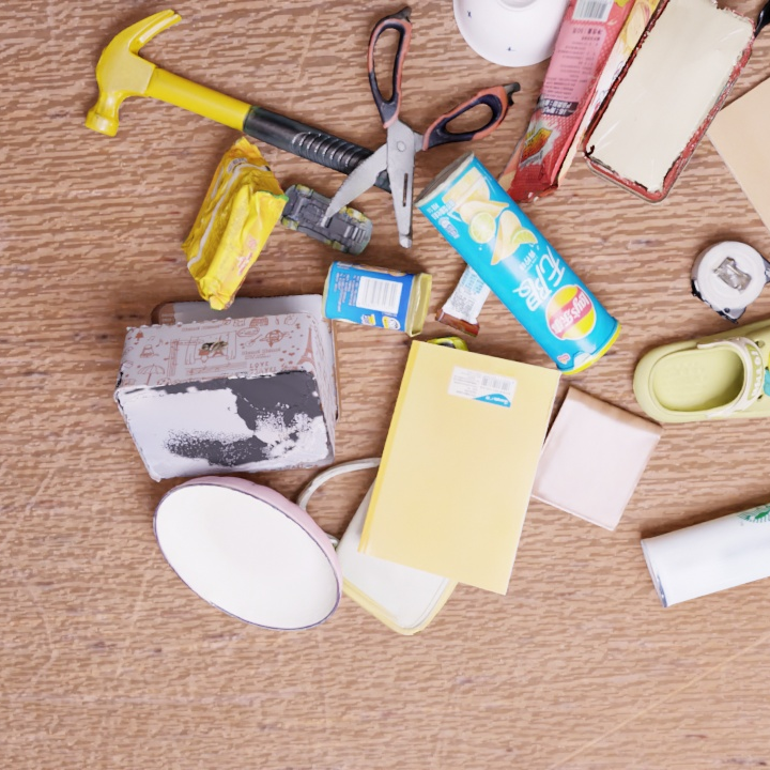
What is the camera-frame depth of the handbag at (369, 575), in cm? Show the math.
Edge pixels: (327, 467), (425, 628)
True span across the view ≈ 18.2 cm
Span in pixels = √((425 - 327)² + (628 - 467)²) = 188 px
Focal length ≈ 980 px
Depth = focal length · true span / span in pixels = 980 · 18.2 / 188 = 94.9 cm
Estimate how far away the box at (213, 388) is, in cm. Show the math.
Edge pixels: (114, 391), (338, 391)
True span across the view ≈ 20.9 cm
Span in pixels = 338 - 114 = 224 px
Depth = focal length · true span / span in pixels = 980 · 20.9 / 224 = 91.4 cm
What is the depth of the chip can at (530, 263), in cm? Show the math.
Edge pixels: (438, 173), (601, 356)
True span across the view ≈ 21.9 cm
Span in pixels = √((601 - 438)² + (356 - 173)²) = 245 px
Depth = focal length · true span / span in pixels = 980 · 21.9 / 245 = 87.6 cm
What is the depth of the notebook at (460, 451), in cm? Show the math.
Edge pixels: (487, 354), (433, 575)
True span across the view ≈ 20.7 cm
Span in pixels = √((487 - 433)² + (575 - 354)²) = 228 px
Depth = focal length · true span / span in pixels = 980 · 20.7 / 228 = 89.0 cm
